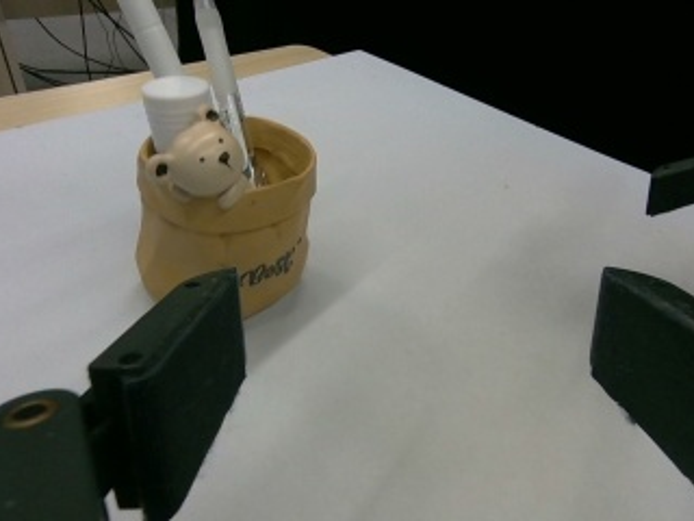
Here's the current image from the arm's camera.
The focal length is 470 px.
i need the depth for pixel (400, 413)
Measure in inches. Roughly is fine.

8

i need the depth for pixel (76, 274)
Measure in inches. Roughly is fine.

10

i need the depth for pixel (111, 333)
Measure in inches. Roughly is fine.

9

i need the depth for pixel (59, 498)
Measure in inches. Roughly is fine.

2

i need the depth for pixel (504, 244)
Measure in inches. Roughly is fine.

13

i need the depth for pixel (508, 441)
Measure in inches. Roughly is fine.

8

